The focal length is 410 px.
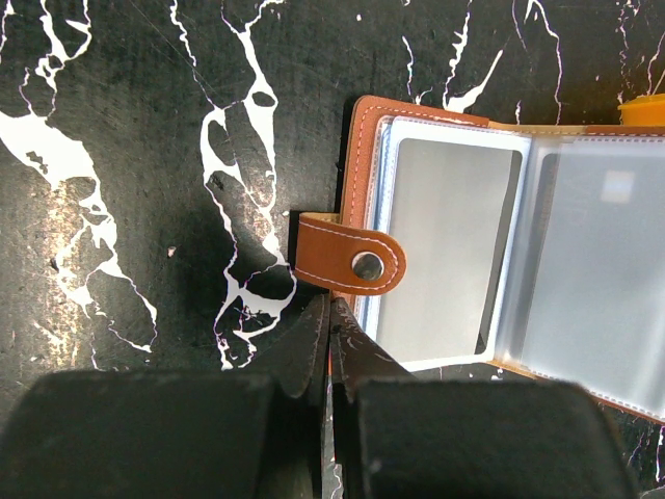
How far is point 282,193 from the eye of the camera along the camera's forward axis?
13.9cm

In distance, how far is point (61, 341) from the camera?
123 millimetres

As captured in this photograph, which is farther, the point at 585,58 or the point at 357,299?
the point at 585,58

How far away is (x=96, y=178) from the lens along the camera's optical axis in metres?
0.118

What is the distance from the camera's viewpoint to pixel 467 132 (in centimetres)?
14.5

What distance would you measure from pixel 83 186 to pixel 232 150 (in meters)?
0.045

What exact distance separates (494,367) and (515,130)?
108 mm

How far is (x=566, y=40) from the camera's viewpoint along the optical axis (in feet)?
0.555

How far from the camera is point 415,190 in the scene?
0.471 ft

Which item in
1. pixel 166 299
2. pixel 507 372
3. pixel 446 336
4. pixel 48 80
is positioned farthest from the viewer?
pixel 507 372

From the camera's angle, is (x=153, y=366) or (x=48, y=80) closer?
(x=48, y=80)

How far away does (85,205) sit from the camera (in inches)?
4.67

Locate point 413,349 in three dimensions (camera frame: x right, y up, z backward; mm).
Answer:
(31, -38, -159)

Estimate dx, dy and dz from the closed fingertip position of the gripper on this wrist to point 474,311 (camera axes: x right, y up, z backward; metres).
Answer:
(0.059, -0.004, -0.016)

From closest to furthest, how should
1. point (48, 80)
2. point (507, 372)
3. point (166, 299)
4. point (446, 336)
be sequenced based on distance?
point (48, 80) < point (166, 299) < point (446, 336) < point (507, 372)

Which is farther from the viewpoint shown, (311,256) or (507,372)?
(507,372)

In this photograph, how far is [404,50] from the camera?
0.145m

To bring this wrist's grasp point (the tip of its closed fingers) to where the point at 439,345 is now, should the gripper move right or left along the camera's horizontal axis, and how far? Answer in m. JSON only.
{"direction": "right", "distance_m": 0.044}

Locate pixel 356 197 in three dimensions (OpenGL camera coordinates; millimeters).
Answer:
(8, 19, -140)

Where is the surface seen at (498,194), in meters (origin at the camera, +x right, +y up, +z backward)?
(0.063, 0.022, -0.155)

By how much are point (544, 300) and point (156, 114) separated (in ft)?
0.506

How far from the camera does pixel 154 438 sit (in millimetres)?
30

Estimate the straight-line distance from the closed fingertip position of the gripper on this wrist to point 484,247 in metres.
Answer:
0.066

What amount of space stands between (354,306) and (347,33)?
0.094 m

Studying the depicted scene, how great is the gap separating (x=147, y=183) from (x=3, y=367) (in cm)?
6.9

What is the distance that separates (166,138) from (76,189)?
3.0 centimetres

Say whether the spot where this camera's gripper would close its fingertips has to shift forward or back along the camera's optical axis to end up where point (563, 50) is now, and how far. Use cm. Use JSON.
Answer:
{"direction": "forward", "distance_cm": 2.0}
